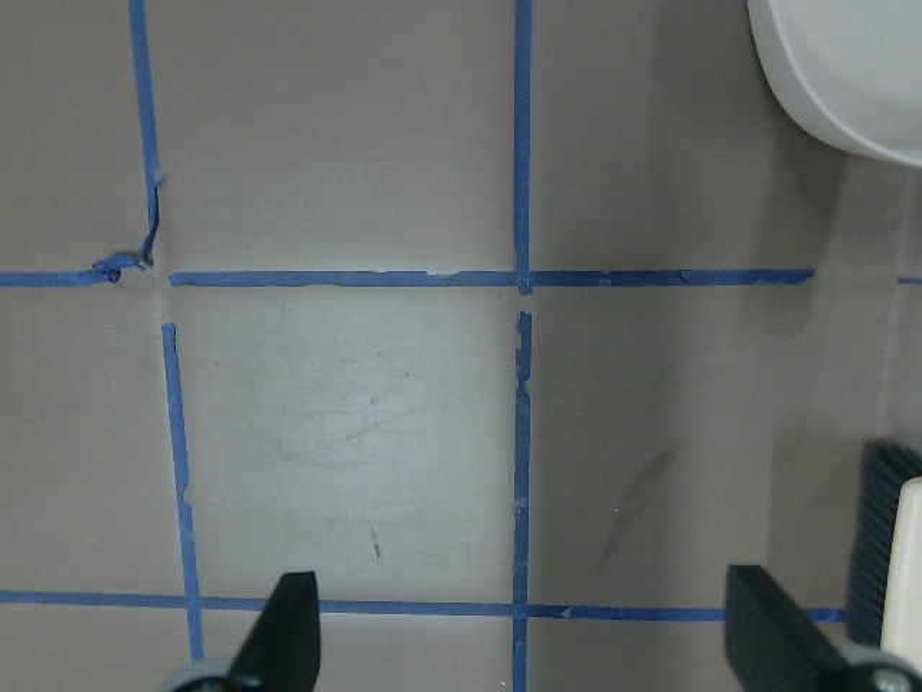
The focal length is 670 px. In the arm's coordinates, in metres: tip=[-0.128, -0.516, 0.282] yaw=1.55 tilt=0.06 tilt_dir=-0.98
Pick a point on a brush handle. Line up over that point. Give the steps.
Brush handle: at (901, 637)
Spot straight below the gripper: (506, 371)
Gap right in the image ≈ 0.242 m
Gap up in the image ≈ -0.164 m
Image right, in the arm's axes = (cos(yaw), sin(yaw)) = (cos(1.55), sin(1.55)) = (0.021, 1.000)
Image up, in the arm's axes = (-sin(yaw), cos(yaw)) = (-1.000, 0.021)
Move = gap right × image right + gap up × image up = 0.242 × (0.021, 1.000) + (-0.164) × (-1.000, 0.021) = (0.169, 0.239) m
New position = tip + move = (-0.128, -0.516) + (0.169, 0.239) = (0.041, -0.277) m
Distance to move = √(0.169² + 0.239²) = 0.293 m
Already lined up (within 0.02 m)? 0.293 ≥ 0.02, so no
